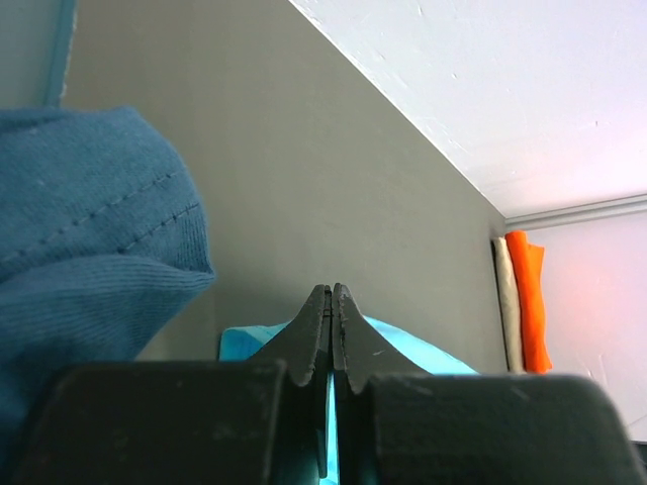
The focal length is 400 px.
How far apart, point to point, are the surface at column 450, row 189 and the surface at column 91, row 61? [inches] Roughly 17.9 in.
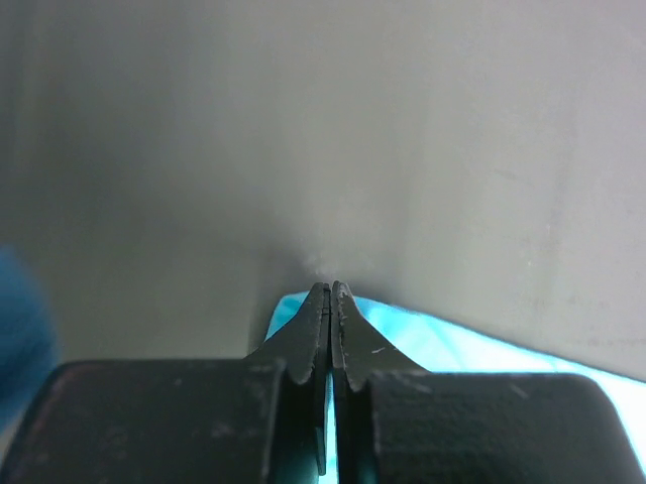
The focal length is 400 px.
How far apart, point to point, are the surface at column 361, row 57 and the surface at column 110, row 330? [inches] Roughly 5.7 in.
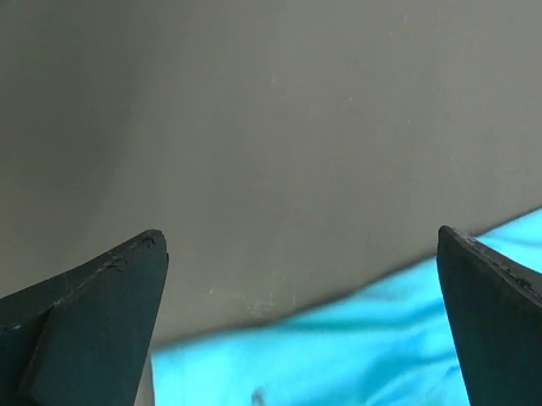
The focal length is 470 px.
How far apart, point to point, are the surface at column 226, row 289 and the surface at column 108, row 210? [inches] Roughly 3.6 in.
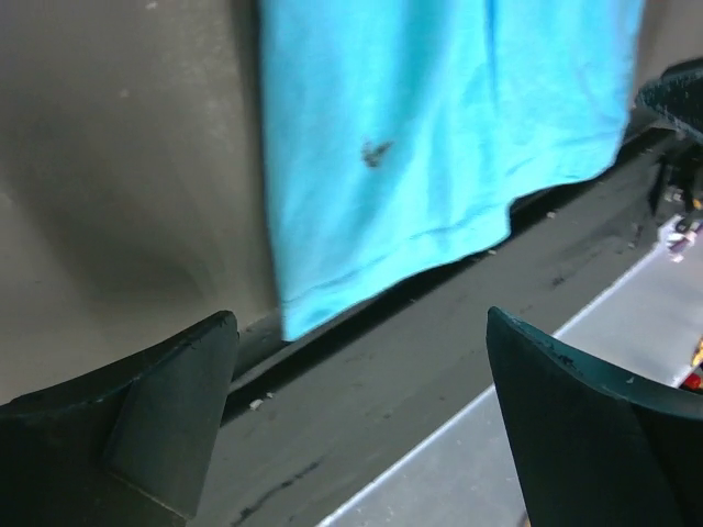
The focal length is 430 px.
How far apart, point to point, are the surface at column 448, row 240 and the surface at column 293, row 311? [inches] Roughly 3.1 in.
